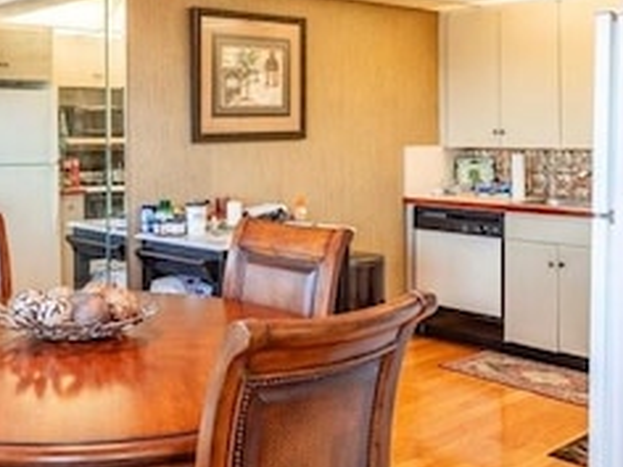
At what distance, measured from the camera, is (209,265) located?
3.85 meters

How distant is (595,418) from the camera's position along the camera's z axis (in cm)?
260

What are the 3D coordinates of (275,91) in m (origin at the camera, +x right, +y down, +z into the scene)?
(-0.22, -0.82, 4.62)

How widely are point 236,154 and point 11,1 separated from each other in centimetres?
147

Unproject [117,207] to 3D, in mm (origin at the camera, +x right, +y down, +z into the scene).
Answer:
(-1010, -136, 4087)

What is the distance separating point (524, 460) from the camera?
3.54 metres

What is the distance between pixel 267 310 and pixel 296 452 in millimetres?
1028

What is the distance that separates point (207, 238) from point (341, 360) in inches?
102

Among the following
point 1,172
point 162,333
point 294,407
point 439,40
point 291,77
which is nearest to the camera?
point 294,407

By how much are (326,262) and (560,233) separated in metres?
2.80

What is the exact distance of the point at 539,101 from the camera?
5253 mm

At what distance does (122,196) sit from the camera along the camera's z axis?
4044mm

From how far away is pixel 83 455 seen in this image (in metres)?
1.32

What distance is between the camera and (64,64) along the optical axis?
4.01 meters

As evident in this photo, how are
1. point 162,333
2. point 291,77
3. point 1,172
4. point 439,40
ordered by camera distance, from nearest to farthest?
1. point 162,333
2. point 1,172
3. point 291,77
4. point 439,40

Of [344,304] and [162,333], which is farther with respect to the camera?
[344,304]

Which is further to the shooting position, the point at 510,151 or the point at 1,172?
the point at 510,151

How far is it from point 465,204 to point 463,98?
833mm

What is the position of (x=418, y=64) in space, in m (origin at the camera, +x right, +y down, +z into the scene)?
(0.70, -1.16, 5.59)

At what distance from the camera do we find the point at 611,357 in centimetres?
254

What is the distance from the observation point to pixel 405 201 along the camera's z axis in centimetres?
557

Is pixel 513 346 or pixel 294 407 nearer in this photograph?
pixel 294 407

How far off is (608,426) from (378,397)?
1.27 metres
